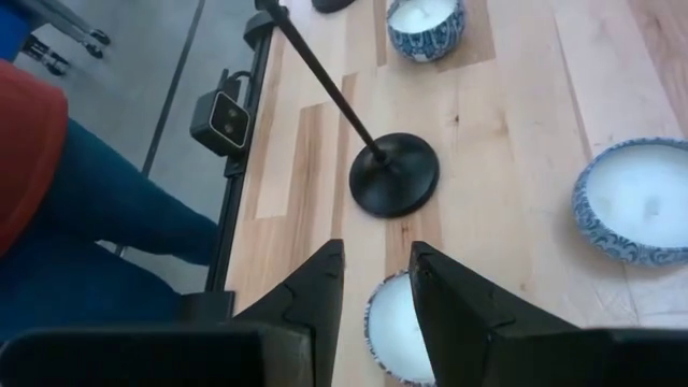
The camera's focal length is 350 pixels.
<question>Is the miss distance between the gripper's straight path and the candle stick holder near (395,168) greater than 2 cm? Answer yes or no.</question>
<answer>Yes.</answer>
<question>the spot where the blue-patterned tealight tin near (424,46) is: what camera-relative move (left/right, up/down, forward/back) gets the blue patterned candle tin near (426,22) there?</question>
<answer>Left 0.1 cm, then down 1.8 cm, then forward 0.5 cm.</answer>
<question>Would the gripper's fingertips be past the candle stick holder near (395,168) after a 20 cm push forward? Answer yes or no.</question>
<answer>Yes.</answer>
